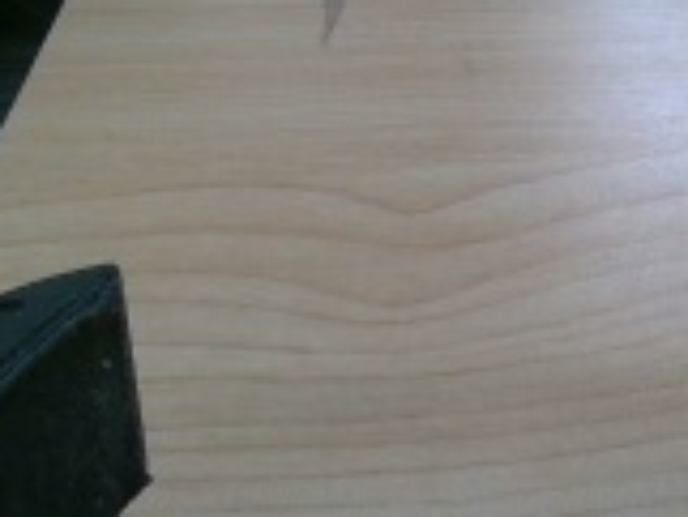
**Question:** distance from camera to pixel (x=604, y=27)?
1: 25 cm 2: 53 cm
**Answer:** 1

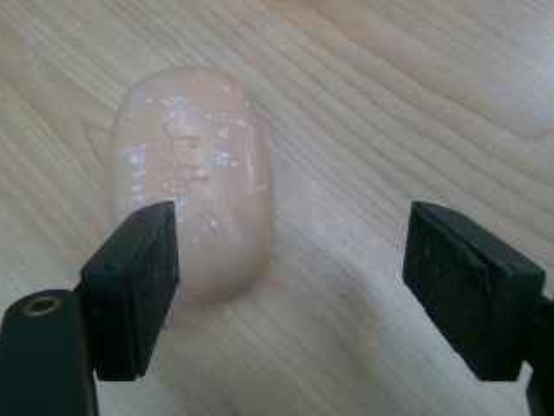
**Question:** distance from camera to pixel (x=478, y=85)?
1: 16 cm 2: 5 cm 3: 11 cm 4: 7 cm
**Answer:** 1

